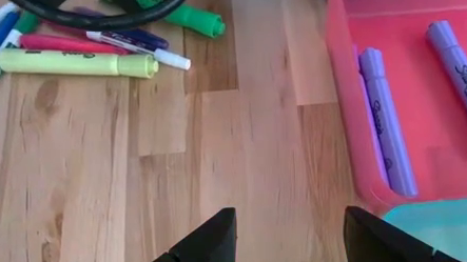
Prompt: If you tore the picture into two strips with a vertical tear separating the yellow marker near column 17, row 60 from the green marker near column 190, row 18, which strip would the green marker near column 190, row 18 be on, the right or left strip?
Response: right

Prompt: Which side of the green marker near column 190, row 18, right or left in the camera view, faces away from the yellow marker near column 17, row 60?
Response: right

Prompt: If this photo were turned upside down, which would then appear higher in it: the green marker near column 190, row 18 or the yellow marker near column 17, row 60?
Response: the yellow marker

